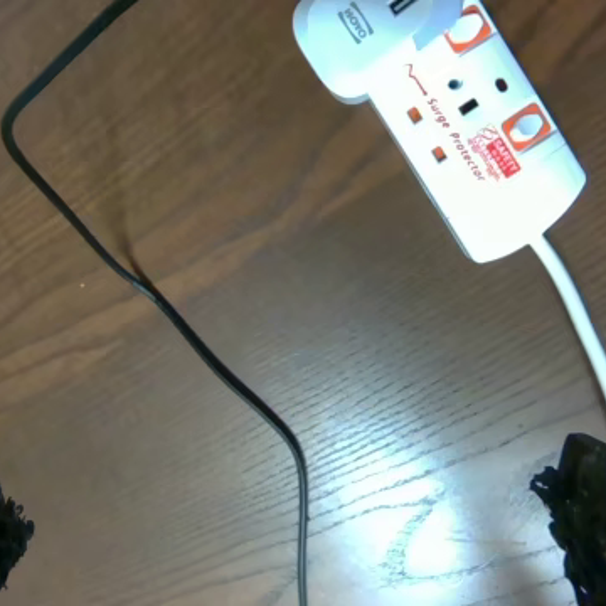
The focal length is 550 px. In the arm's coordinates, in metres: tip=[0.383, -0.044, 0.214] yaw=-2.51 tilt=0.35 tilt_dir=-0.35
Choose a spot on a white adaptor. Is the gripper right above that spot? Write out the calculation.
White adaptor: pixel (386, 59)
Where the gripper would land: (342, 307)
Offset right in the image: about 0.019 m
Offset up in the image: about 0.116 m
Image right, in the arm's axes = (cos(yaw), sin(yaw)) = (cos(-2.51), sin(-2.51)) = (-0.807, -0.590)
Image up, in the arm's axes = (-sin(yaw), cos(yaw)) = (0.590, -0.807)
Move = offset right * image right + offset up * image up = 0.019 * (-0.807, -0.590) + 0.116 * (0.590, -0.807) = (0.053, -0.105) m
Goal = tip + move = (0.383, -0.044) + (0.053, -0.105) = (0.436, -0.149) m
Length of the move = sqrt(0.053^2 + (-0.105)^2) = 0.118 m
Lined up (within 0.02 m)? 0.118 >= 0.02, so no
